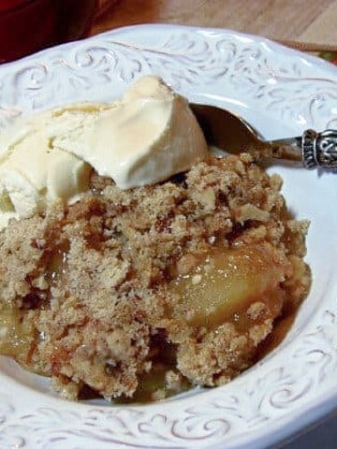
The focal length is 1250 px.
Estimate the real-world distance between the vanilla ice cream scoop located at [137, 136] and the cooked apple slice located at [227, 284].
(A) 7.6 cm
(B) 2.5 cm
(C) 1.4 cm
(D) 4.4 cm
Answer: A
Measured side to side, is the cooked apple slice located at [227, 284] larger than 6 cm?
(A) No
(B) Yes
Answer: A
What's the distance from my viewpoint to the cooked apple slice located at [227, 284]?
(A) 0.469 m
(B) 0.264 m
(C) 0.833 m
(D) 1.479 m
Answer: A
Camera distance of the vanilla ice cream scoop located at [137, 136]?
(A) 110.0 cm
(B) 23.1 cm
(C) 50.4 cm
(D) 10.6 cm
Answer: C
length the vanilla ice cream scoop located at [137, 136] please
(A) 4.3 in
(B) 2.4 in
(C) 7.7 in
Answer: B
